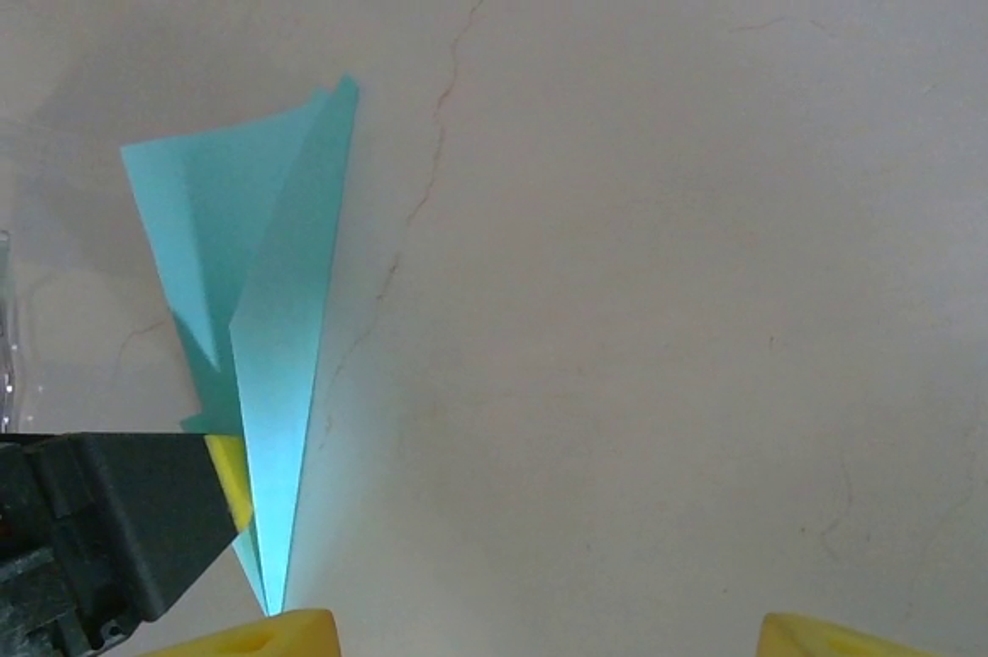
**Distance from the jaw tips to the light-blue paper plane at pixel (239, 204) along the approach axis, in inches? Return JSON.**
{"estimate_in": 8.4}

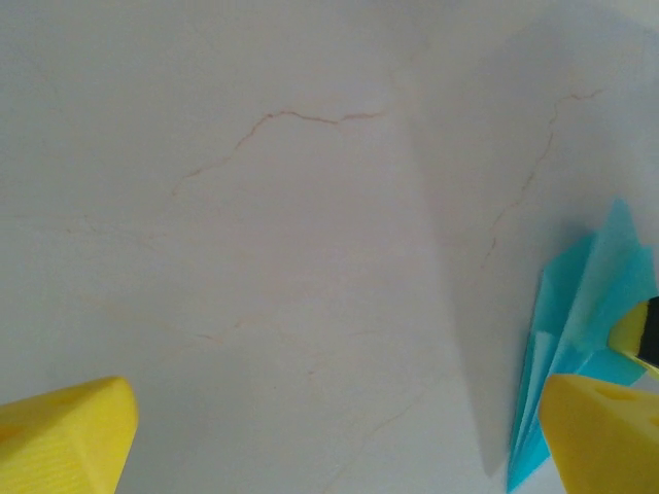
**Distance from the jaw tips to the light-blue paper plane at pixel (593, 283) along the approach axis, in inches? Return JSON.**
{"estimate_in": 6.8}

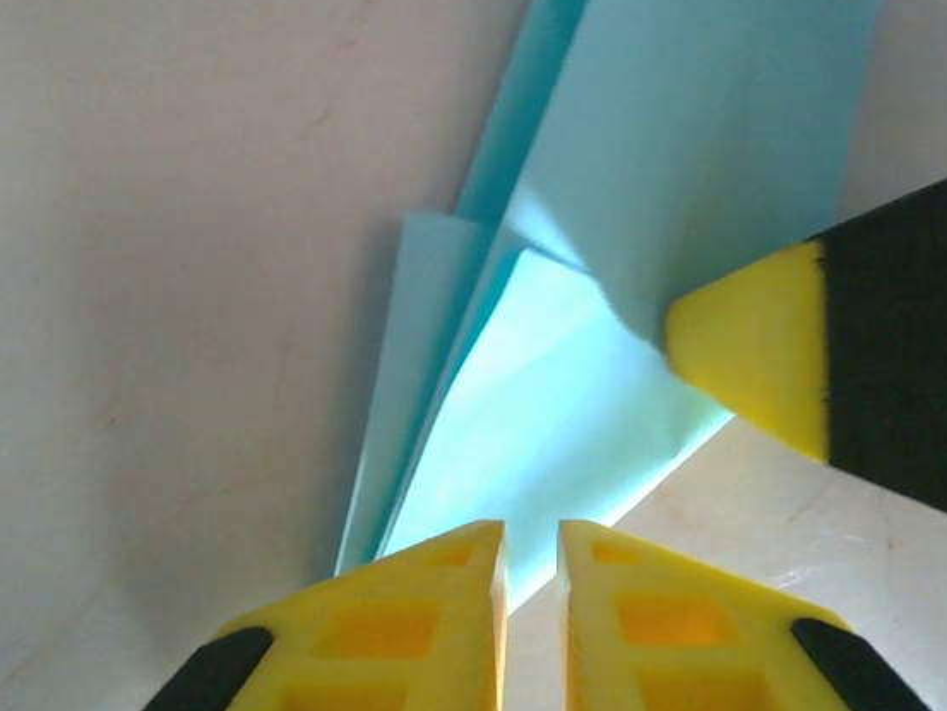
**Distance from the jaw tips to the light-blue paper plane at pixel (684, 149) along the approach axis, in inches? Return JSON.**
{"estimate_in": 2.7}

